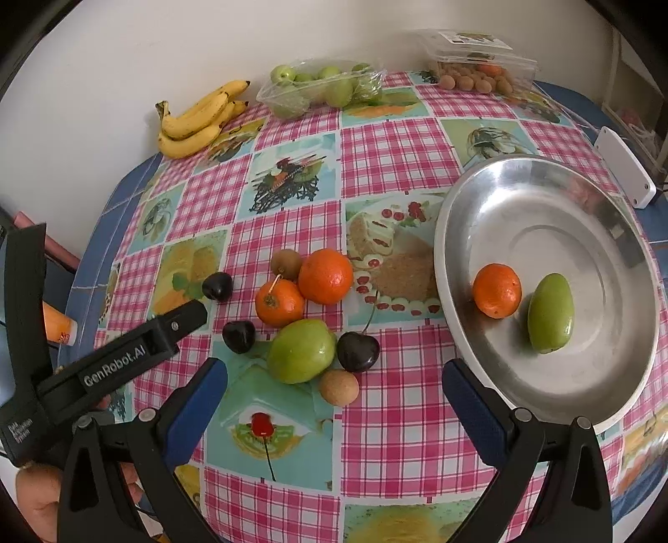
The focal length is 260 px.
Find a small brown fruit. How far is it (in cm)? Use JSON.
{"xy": [340, 386], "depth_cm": 14.9}
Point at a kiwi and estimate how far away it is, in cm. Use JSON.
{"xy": [286, 263], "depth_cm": 19.7}
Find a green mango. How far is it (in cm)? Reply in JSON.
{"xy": [549, 313], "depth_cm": 11.9}
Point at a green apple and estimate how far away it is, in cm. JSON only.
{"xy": [302, 350], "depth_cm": 15.4}
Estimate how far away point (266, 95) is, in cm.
27.9
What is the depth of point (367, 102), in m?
0.30
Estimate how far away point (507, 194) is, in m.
0.18
